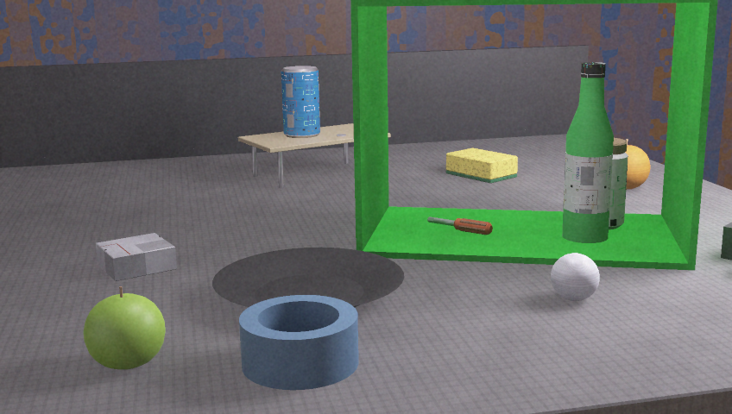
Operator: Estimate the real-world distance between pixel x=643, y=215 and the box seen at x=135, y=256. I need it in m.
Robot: about 0.72 metres
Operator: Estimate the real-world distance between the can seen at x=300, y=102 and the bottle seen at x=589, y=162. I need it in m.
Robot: about 0.59 metres
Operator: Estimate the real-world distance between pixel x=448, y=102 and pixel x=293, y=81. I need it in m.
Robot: about 0.47 metres
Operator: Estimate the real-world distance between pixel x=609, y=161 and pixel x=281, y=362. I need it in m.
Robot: about 0.56 metres
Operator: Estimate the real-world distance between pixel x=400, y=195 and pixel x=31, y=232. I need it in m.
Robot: about 0.57 metres
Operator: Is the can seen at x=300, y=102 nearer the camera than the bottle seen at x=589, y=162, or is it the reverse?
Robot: the bottle
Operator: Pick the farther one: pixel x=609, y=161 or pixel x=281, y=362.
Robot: pixel x=609, y=161
